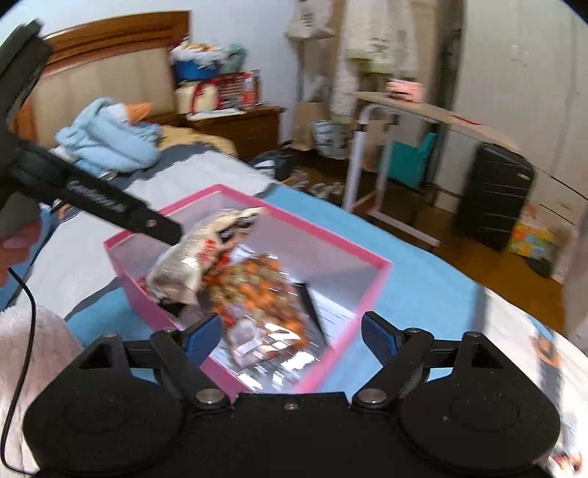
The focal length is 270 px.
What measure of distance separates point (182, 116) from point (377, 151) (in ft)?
3.260

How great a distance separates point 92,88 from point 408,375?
1232 mm

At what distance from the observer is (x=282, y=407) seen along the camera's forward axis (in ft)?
0.175

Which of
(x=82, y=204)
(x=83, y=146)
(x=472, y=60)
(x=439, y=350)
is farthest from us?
(x=472, y=60)

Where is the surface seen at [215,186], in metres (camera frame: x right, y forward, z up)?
(-0.118, 0.412, 0.107)

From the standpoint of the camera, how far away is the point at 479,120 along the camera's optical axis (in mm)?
1085

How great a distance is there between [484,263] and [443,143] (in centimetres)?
70.5

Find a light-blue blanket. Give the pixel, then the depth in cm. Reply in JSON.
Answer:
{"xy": [110, 143], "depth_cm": 63.1}

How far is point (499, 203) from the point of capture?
1082 millimetres

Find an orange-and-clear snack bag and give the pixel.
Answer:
(254, 287)

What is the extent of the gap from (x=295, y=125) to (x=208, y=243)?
160.9 cm

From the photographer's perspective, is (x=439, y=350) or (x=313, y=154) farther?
(x=313, y=154)

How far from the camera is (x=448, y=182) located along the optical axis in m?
1.401

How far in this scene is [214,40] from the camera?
1.036 meters

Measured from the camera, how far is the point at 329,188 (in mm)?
1485

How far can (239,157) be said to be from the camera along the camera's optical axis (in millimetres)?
1149

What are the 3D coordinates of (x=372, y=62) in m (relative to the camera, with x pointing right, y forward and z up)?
(0.386, 1.023, 0.913)

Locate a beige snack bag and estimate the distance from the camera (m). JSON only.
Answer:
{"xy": [191, 265], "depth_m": 0.268}

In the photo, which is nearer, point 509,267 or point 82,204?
point 82,204

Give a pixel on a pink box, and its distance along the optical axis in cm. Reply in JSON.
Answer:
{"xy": [304, 224], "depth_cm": 34.6}

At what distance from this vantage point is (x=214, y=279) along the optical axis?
31.6 cm
